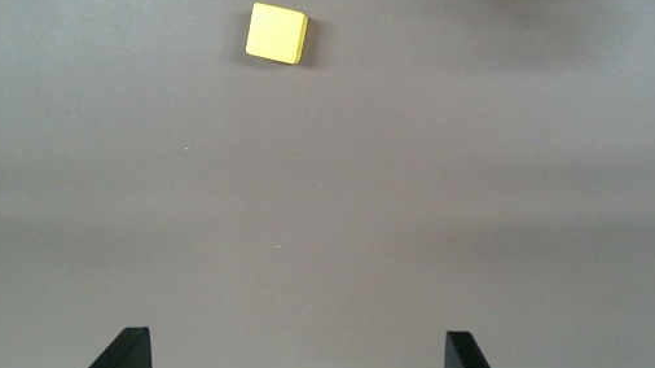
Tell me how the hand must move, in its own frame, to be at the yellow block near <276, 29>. 1.7in to the left, 5.9in up, 13.5in forward
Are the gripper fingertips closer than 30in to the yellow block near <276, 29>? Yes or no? yes
